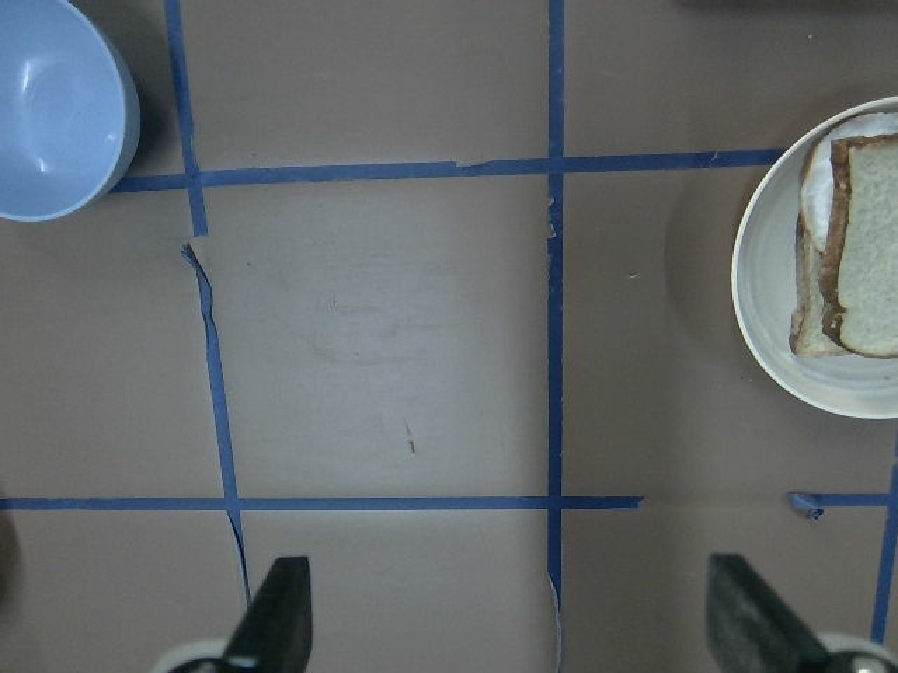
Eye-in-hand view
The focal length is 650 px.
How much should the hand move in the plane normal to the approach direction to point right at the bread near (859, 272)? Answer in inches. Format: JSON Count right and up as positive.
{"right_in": 9.1, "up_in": 2.9}
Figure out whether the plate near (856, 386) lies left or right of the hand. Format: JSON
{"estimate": "right"}
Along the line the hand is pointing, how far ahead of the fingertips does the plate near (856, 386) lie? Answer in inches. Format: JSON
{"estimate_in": 11.0}
